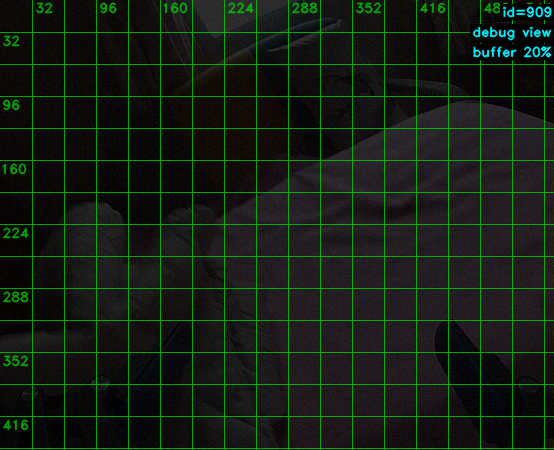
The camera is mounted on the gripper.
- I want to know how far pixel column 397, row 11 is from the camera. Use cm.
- 115.7cm
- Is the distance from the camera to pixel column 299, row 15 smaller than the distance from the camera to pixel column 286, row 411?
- No
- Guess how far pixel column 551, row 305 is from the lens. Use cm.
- 13.9cm
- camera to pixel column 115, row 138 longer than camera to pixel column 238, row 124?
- Yes
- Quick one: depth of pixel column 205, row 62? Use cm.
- 120.6cm
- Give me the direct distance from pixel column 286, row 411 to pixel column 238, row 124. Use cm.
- 103.1cm
